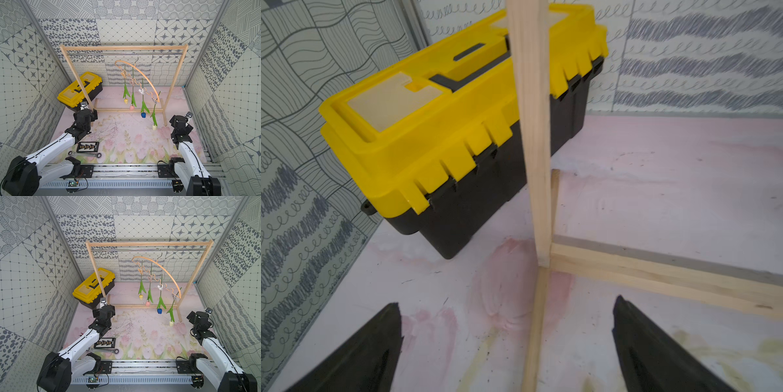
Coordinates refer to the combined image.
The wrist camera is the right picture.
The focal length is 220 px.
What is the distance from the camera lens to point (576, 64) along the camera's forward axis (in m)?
0.273

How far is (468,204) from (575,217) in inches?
5.88

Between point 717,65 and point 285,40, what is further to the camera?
point 717,65

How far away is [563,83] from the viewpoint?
261 mm

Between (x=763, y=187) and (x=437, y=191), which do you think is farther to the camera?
(x=763, y=187)

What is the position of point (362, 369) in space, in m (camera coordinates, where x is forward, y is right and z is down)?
(0.069, -0.052, 0.052)

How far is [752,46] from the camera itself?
35.0cm

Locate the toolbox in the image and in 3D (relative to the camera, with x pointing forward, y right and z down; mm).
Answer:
(436,136), at (179, -72, -47)

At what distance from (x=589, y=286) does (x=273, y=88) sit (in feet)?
1.385

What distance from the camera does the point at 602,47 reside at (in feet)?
0.976

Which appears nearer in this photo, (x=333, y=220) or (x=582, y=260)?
(x=582, y=260)

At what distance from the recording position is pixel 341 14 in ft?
0.969

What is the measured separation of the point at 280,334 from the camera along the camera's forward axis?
265 millimetres

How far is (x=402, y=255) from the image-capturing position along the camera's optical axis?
30.1 centimetres

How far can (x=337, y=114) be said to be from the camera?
195 millimetres

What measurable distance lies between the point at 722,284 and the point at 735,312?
0.059 m

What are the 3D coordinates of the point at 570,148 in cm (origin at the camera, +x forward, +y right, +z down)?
(39.3, 8.4, -8.0)

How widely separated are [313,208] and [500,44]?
32.5cm
